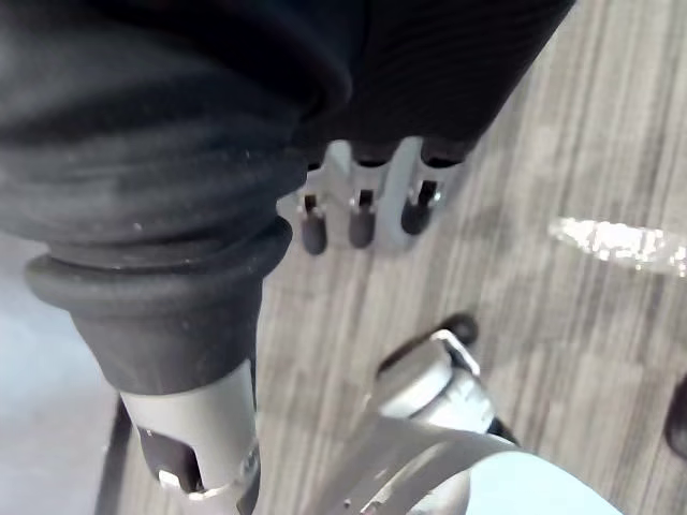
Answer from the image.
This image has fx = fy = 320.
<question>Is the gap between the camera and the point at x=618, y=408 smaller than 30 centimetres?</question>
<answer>no</answer>
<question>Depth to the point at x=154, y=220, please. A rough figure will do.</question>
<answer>about 5 centimetres</answer>
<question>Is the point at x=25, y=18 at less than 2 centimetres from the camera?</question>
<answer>no</answer>
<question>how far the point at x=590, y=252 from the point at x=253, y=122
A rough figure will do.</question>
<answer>about 60 centimetres</answer>
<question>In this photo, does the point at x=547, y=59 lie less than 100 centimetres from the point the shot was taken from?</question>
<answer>yes</answer>
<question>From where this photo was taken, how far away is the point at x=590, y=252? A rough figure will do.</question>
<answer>about 49 centimetres</answer>
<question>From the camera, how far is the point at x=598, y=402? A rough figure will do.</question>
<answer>about 49 centimetres</answer>
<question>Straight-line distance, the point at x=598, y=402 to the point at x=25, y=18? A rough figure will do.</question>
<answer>about 66 centimetres</answer>
